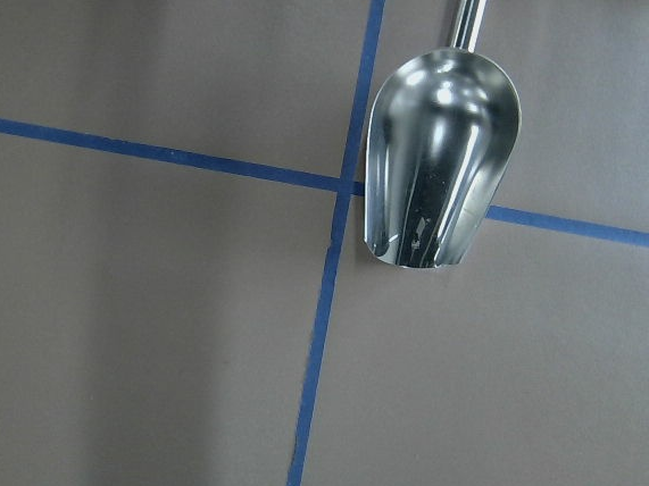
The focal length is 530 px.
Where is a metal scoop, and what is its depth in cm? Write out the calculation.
Position in the image: (446, 115)
Opposite edges: (385, 83), (517, 132)
Apparent size = √((517 - 385)² + (132 - 83)²) = 141 px
Actual size ≈ 9.0 cm
Distance from the camera = focal length × actual size / apparent size = 530 × 9.0 / 141 = 33.8 cm
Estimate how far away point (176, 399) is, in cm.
37.3
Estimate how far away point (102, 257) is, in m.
0.374
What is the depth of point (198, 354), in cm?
37.4
